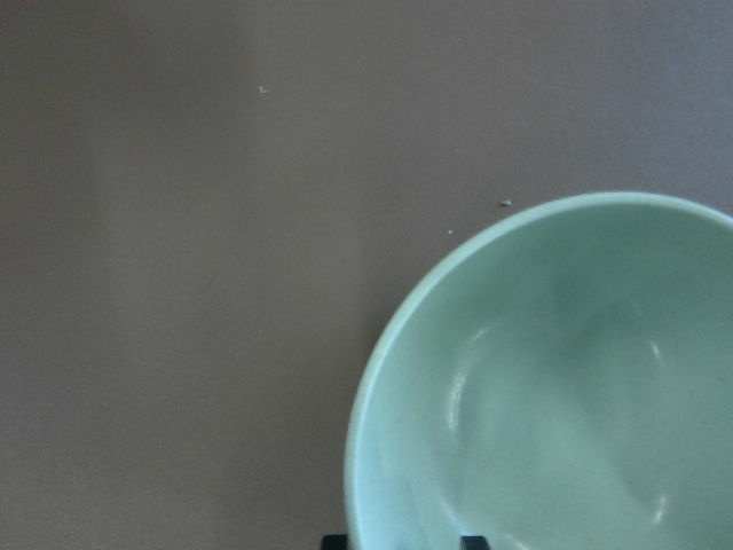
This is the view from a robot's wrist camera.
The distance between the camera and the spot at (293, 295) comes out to 18.0 centimetres.
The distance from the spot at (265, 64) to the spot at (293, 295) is 7.8 centimetres.
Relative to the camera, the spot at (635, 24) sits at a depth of 18.7 centimetres.
